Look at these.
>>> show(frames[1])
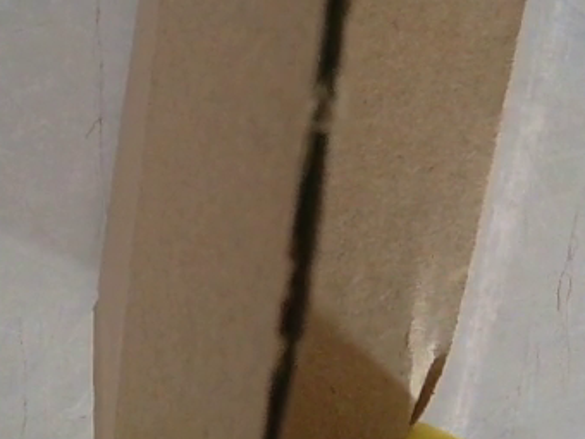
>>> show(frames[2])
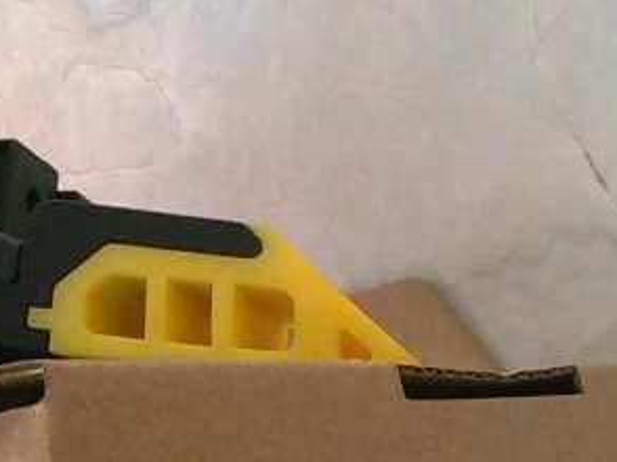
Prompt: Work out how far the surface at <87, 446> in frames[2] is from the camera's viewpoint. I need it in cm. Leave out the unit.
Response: 7.7

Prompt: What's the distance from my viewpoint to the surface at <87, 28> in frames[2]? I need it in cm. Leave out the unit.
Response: 36.6

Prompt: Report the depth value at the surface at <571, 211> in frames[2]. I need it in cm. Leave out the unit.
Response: 19.5

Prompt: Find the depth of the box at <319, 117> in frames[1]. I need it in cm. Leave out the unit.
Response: 6.4

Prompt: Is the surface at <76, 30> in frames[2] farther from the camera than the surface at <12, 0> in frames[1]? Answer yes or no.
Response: Yes.

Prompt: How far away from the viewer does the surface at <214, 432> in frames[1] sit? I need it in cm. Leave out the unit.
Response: 6.9

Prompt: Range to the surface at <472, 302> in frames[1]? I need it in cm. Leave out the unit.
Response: 23.0

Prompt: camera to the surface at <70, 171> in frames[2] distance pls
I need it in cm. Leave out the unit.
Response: 37.1

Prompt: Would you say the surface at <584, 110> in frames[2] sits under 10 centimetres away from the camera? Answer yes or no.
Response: No.

